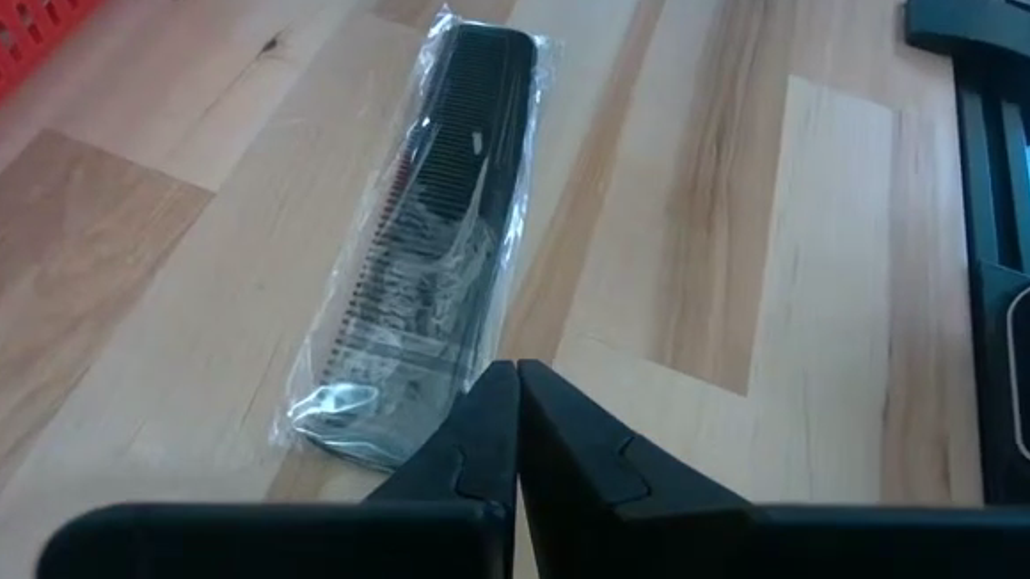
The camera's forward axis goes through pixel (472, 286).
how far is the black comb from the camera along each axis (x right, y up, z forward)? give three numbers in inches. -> -0.6, -0.7, 4.8
